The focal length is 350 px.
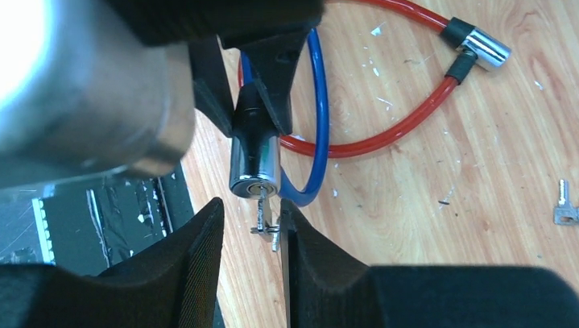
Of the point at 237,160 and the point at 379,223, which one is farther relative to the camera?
the point at 379,223

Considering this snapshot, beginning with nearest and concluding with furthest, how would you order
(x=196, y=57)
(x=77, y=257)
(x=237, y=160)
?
(x=196, y=57) < (x=237, y=160) < (x=77, y=257)

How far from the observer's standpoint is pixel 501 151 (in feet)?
1.102

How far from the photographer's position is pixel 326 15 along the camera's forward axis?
35.0 cm

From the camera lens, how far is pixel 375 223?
33.2 centimetres

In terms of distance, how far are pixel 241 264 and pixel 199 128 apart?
140mm

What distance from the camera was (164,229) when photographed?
1.101 feet

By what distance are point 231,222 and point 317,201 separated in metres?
0.086

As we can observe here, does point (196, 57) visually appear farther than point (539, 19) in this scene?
No

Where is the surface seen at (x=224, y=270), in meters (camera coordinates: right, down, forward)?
(-0.063, 0.102, 0.329)

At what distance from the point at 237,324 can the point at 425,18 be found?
341 millimetres

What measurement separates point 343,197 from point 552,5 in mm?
275

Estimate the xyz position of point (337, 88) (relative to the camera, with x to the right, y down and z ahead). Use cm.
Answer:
(4.6, -7.4, 34.4)

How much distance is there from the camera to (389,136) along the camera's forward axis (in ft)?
1.083

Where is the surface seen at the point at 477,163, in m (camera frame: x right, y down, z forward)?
(0.175, -0.001, 0.335)

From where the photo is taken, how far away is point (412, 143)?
13.30 inches

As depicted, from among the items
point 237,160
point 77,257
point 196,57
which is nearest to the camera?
point 196,57

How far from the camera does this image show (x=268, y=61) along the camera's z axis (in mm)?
112

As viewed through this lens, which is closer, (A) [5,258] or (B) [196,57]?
(B) [196,57]

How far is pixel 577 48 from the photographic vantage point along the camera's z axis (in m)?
0.343

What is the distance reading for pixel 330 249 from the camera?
92 millimetres

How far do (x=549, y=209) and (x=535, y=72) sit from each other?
0.424 feet

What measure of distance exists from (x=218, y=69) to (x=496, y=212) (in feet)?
0.989
